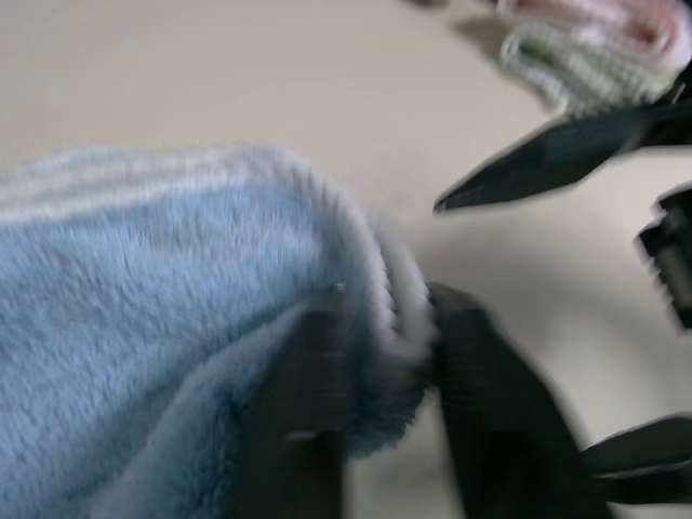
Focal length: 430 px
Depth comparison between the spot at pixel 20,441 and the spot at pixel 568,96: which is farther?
I think the spot at pixel 568,96.
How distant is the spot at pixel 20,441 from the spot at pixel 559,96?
0.434 meters
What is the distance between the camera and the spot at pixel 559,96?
I'd say 0.382 meters.
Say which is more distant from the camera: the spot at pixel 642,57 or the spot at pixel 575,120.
Looks like the spot at pixel 642,57.
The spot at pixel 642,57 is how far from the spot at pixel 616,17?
Roughly 0.042 meters.
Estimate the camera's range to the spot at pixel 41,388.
0.093 meters, roughly.
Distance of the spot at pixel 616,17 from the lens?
0.361 meters, roughly.
